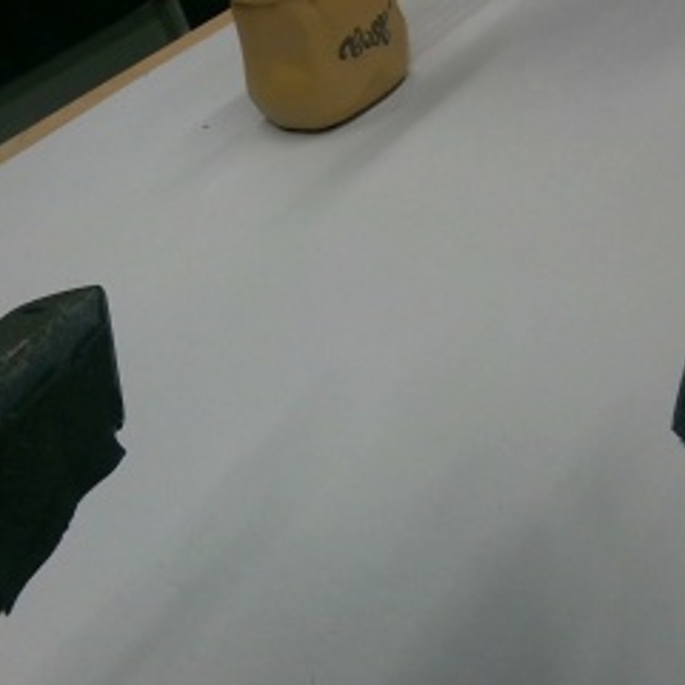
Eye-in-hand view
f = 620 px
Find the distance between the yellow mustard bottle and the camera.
27.6 cm
